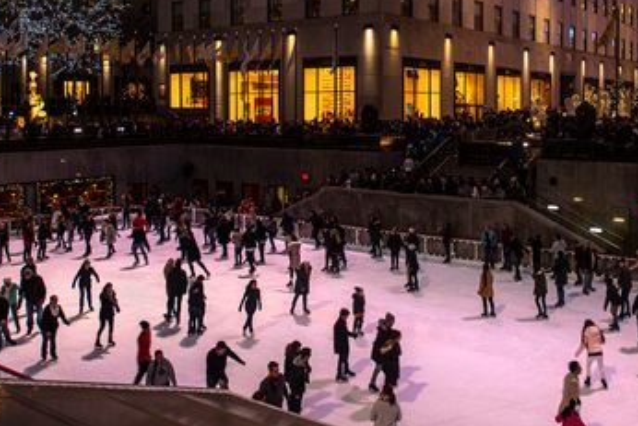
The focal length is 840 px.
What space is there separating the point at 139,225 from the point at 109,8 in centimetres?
4487

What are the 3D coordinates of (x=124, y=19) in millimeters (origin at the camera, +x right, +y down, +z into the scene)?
(-16258, -16434, 71829)

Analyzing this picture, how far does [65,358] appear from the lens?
18431 mm

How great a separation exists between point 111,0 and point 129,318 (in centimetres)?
4840

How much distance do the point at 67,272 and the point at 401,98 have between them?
23740mm

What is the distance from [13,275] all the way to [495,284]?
14523mm

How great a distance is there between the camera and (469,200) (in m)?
29.4

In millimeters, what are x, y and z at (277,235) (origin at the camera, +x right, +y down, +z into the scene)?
(-1564, 813, 33925)

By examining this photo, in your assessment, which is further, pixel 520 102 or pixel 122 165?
pixel 520 102

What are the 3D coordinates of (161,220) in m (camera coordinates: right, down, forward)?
(-6.12, 0.20, 34.33)

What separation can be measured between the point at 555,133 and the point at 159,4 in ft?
110

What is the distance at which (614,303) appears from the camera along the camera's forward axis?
1942 cm

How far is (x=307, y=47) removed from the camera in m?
48.2

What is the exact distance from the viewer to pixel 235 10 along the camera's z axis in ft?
171

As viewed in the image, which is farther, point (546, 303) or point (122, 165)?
point (122, 165)

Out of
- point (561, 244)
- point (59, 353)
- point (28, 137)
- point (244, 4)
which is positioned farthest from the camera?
point (244, 4)

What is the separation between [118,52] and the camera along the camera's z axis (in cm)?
4848

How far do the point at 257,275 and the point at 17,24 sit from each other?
42710 millimetres

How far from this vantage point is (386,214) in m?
32.1

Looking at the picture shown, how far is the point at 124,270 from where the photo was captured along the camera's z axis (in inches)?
1090

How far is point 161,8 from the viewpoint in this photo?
5707 cm

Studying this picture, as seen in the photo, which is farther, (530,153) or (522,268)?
(530,153)

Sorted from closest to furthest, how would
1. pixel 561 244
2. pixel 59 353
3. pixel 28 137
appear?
pixel 59 353, pixel 561 244, pixel 28 137
